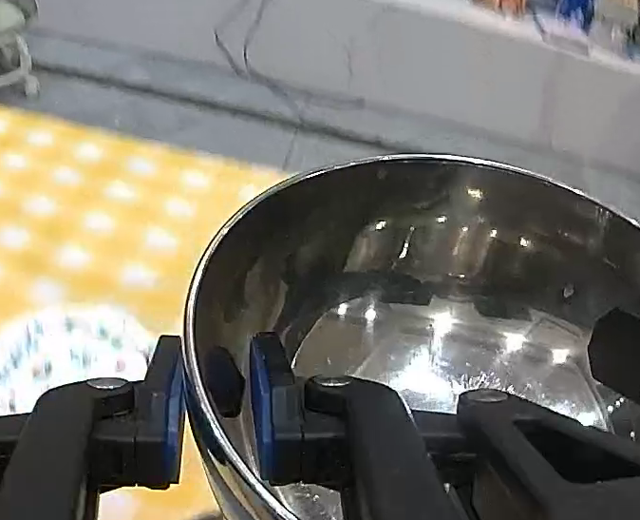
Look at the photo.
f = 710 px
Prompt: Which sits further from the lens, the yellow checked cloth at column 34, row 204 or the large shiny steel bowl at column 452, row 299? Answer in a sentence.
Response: Between the yellow checked cloth at column 34, row 204 and the large shiny steel bowl at column 452, row 299, the one that lies farther from the camera is the yellow checked cloth.

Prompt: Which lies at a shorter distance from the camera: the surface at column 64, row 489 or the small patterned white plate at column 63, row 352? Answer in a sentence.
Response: Between the small patterned white plate at column 63, row 352 and the surface at column 64, row 489, the nearer to the camera turns out to be the surface at column 64, row 489.

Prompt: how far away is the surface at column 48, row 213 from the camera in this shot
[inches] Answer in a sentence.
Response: Along the camera's viewing axis, the surface at column 48, row 213 is 23.5 in out.

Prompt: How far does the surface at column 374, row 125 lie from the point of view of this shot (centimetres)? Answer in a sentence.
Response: The distance from the camera to the surface at column 374, row 125 is 169.9 cm.

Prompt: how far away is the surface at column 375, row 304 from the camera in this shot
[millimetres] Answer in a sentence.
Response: The surface at column 375, row 304 has a depth from the camera of 182 mm.

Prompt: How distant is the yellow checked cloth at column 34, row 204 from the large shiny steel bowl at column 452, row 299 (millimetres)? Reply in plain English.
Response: Straight-line distance, the large shiny steel bowl at column 452, row 299 to the yellow checked cloth at column 34, row 204: 511 mm.

